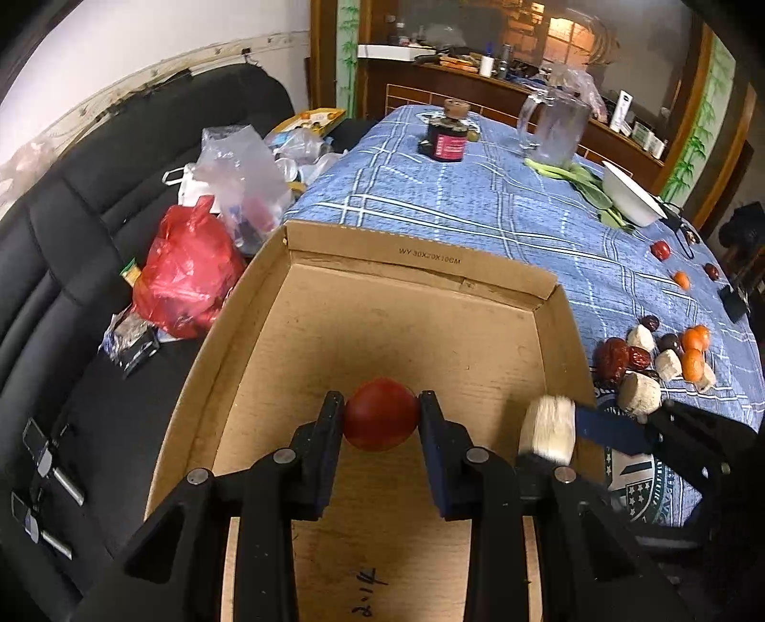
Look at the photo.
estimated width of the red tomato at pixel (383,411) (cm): 3
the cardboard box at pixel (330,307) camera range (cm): 19
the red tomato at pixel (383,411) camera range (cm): 10
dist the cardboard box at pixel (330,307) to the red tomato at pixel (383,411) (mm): 101
